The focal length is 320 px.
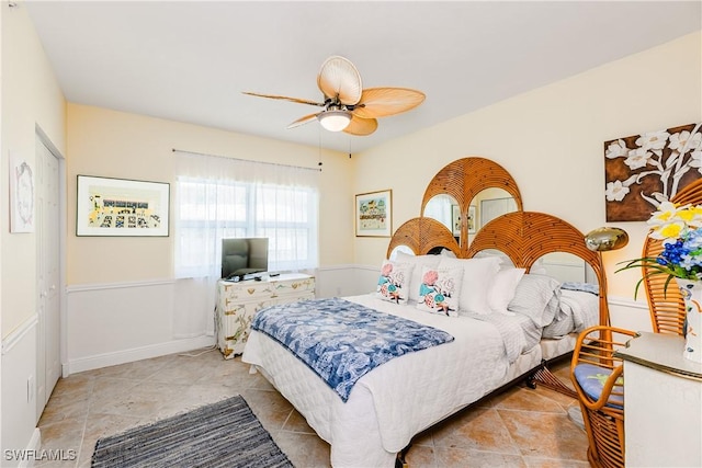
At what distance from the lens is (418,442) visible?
2.10m

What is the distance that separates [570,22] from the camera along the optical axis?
6.50 ft

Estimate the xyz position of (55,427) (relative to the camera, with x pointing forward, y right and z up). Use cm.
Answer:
(227, -212, -139)

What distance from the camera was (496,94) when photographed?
304 cm

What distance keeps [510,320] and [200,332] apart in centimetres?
346

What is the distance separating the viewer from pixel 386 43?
2176 millimetres

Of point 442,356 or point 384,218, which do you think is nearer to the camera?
point 442,356

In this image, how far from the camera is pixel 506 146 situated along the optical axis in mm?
3193

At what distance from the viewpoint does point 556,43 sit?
7.23 ft

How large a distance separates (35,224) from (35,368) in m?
0.95

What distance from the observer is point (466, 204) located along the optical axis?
138 inches

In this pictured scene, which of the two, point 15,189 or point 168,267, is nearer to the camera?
point 15,189

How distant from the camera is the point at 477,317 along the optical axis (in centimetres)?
262

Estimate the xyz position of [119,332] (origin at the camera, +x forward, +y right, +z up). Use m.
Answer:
(3.43, -2.52, -1.07)

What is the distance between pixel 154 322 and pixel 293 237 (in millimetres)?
1990

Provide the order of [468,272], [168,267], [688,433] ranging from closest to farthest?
[688,433] → [468,272] → [168,267]

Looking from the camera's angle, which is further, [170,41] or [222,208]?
[222,208]

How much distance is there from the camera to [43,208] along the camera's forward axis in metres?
2.48

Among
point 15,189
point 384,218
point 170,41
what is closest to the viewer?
point 15,189

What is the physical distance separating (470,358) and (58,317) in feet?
12.4

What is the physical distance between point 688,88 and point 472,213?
1.81 m

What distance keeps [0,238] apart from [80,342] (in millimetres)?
2335

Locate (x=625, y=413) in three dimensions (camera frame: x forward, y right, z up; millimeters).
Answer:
(1378, 1199, -785)
